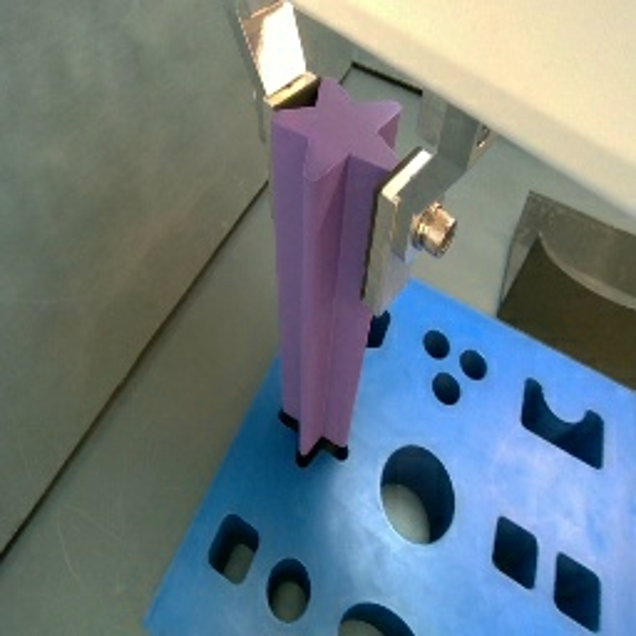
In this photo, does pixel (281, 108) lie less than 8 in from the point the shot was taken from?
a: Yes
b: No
a
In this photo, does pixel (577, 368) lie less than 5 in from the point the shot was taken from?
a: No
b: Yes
a
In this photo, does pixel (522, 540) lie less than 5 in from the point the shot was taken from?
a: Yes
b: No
b
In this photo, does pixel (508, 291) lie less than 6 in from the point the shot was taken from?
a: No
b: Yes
a
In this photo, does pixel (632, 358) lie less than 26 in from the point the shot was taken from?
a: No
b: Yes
b
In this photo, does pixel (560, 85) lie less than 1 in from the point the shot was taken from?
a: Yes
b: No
b
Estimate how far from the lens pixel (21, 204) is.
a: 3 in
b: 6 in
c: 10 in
c
